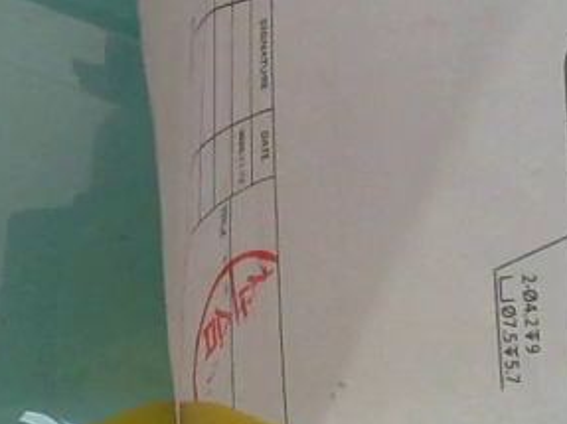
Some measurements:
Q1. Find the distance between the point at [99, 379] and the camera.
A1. 12.7 cm

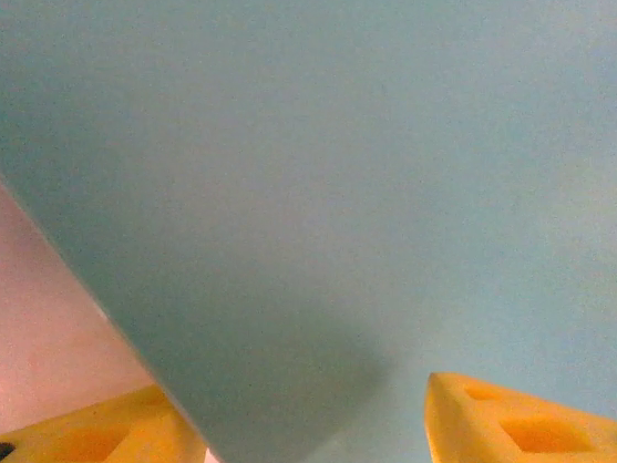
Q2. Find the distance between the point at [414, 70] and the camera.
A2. 10.4 cm

